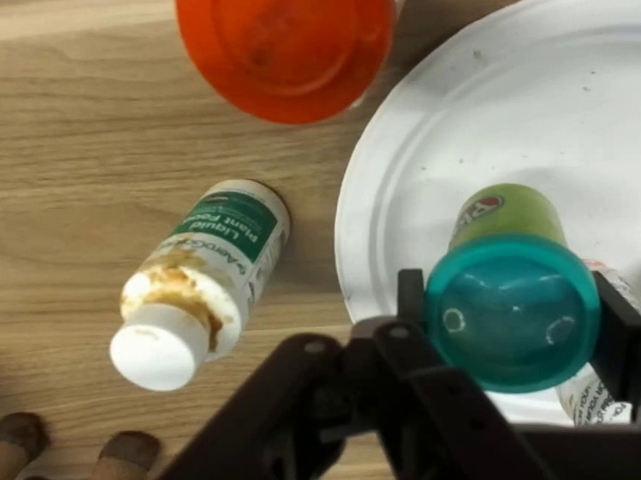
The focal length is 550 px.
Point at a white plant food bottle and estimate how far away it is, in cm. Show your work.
Location: (193, 291)
Edge pixels: (156, 248), (245, 324)
Size in pixels = sqrt((245 - 156)^2 + (324 - 248)^2) = 117 px
Real size ≈ 4.1 cm
Distance from the camera = focal length * real size / size in pixels = 550 * 4.1 / 117 = 19.3 cm
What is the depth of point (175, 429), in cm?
32.5
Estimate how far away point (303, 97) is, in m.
0.115
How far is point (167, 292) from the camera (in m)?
0.177
